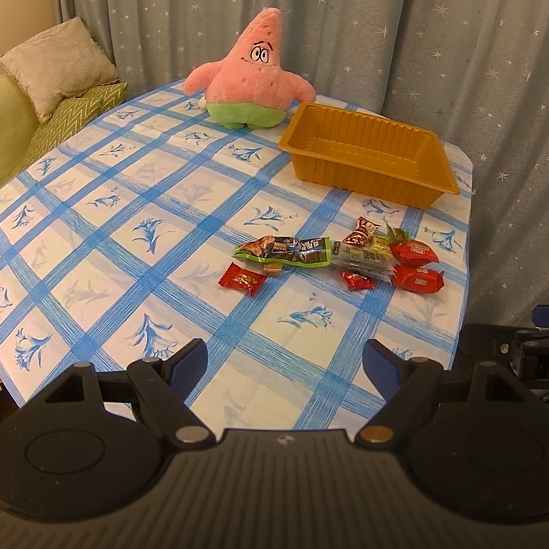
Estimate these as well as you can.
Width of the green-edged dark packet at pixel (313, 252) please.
About 0.030 metres
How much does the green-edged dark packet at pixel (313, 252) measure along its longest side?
About 0.108 metres
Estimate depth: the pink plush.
About 0.479 metres
